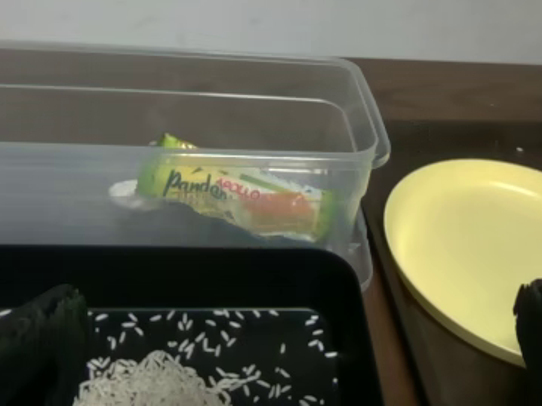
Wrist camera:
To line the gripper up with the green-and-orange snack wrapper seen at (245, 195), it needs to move 2.9 cm left.
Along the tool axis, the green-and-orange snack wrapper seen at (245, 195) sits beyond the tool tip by 15.2 cm.
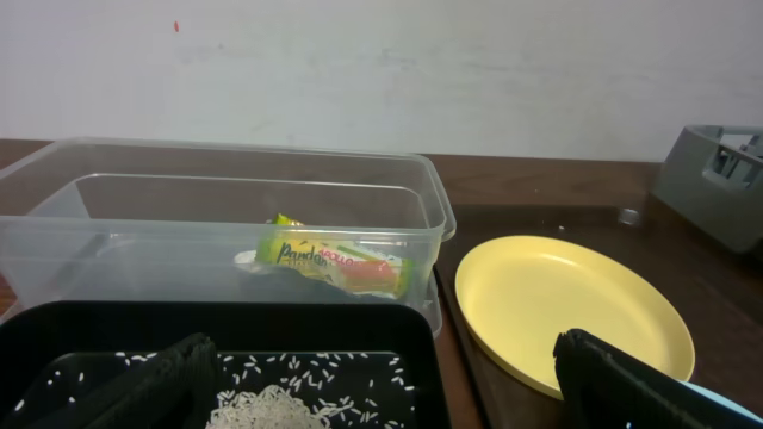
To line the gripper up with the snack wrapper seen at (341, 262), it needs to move 2.9 cm left.
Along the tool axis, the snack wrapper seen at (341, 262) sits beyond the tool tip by 15.2 cm.
